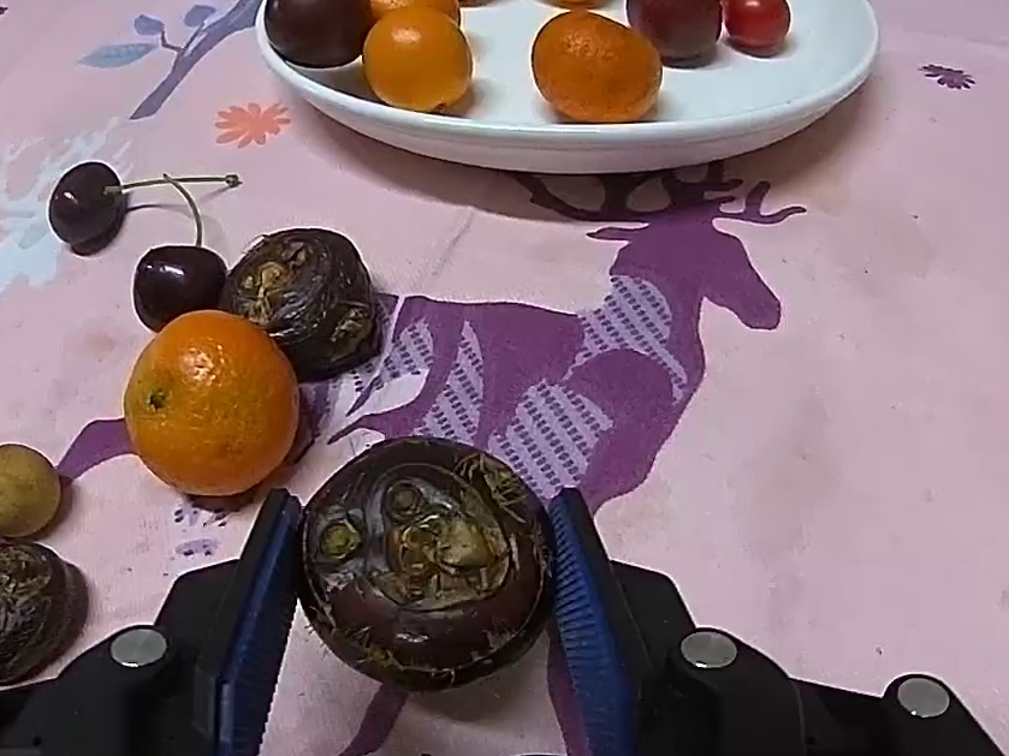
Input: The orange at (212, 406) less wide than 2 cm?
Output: no
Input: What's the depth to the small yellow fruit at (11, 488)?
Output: Around 15.7 cm.
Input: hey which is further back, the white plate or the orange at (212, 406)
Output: The white plate, by depth.
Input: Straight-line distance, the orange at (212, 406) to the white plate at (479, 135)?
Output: My estimate is 10.1 cm.
